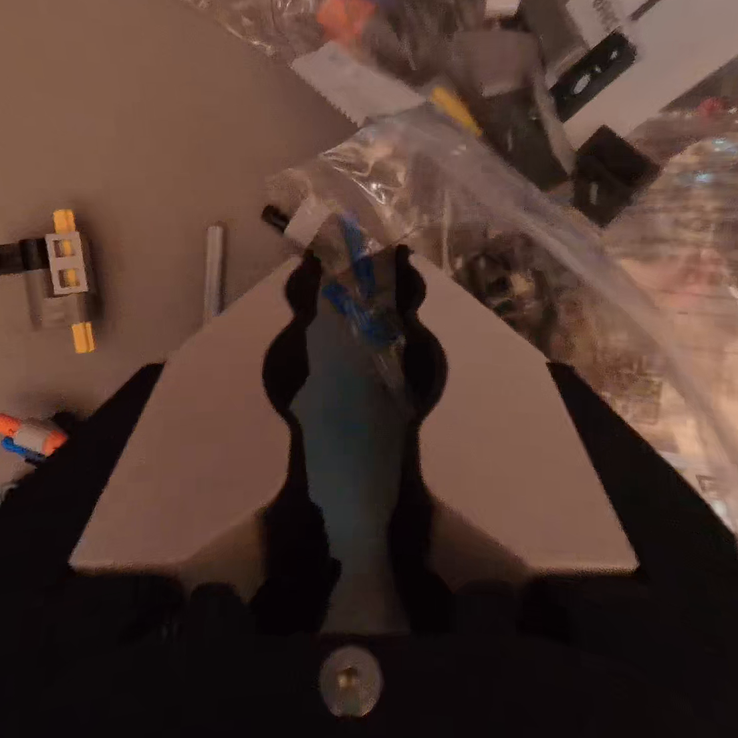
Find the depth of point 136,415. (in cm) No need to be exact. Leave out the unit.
8
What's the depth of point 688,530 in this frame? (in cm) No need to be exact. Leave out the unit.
7
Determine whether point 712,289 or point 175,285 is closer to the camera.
point 712,289
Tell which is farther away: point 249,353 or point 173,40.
point 173,40
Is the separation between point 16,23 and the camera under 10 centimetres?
No
